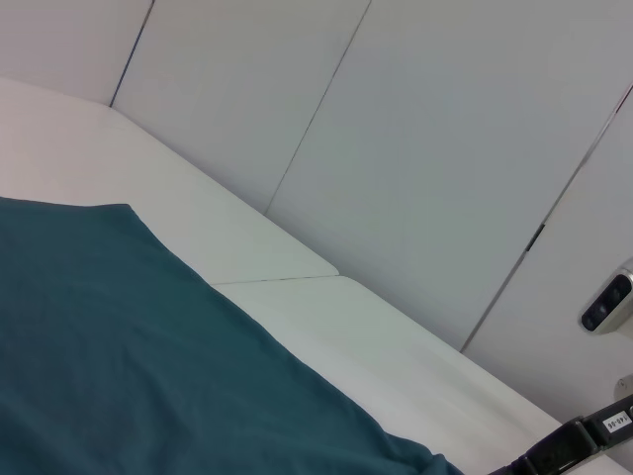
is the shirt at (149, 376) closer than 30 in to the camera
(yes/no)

Yes

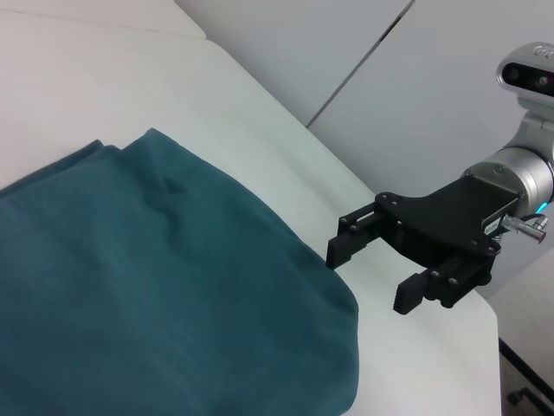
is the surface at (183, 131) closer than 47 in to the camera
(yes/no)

Yes

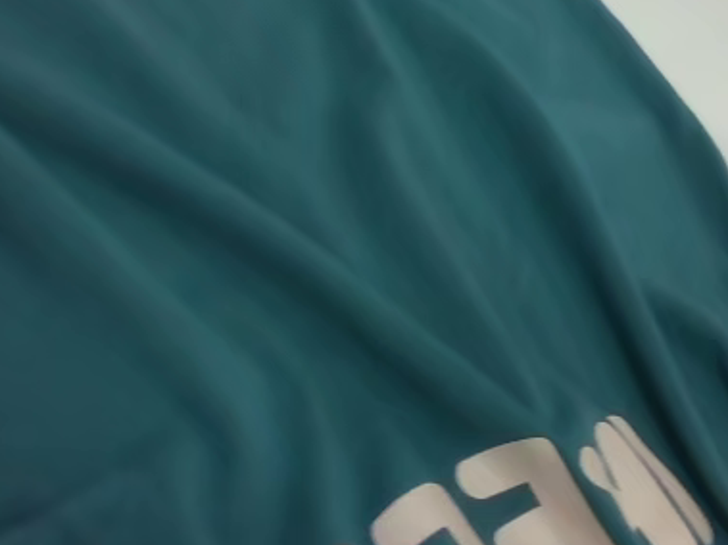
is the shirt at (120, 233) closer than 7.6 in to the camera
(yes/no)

No

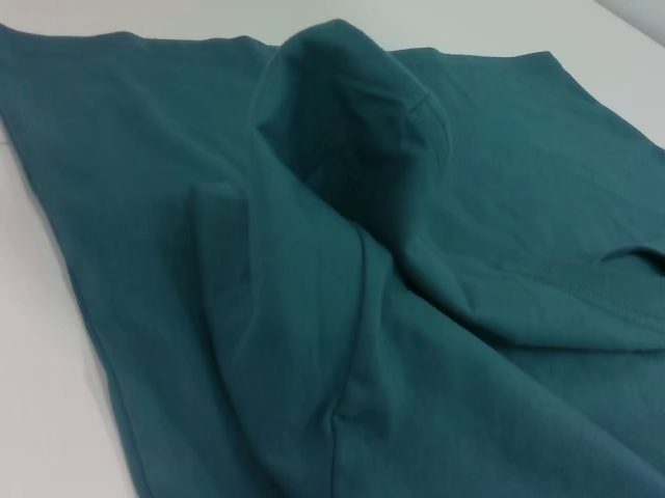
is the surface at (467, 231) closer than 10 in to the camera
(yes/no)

No

